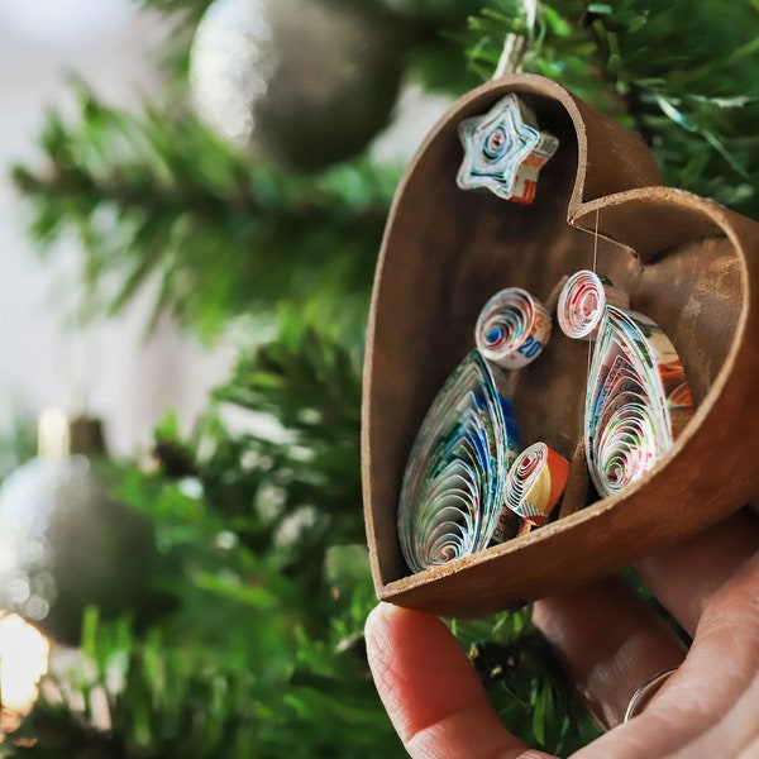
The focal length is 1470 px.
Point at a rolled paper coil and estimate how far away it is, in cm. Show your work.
Position in the image: (458, 467)
Edges: (430, 566), (486, 363)
Apparent size = √((486 − 430)² + (566 − 363)²) = 211 px
Physical size ≈ 4.2 cm
Depth = focal length × physical size / apparent size = 1470 × 4.2 / 211 = 29.3 cm
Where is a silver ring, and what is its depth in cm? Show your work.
Position in the image: (647, 692)
Edges: (623, 721), (671, 667)
Apparent size = √((671 − 623)² + (721 − 667)²) = 72 px
Physical size ≈ 1.4 cm
Depth = focal length × physical size / apparent size = 1470 × 1.4 / 72 = 28.6 cm
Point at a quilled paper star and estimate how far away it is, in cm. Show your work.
Position in the image: (505, 151)
Edges: (495, 194), (515, 95)
Apparent size = √((515 − 495)² + (194 − 95)²) = 101 px
Physical size ≈ 2.0 cm
Depth = focal length × physical size / apparent size = 1470 × 2.0 / 101 = 29.1 cm
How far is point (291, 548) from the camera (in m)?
0.385
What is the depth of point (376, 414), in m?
0.302
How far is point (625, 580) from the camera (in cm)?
31.8
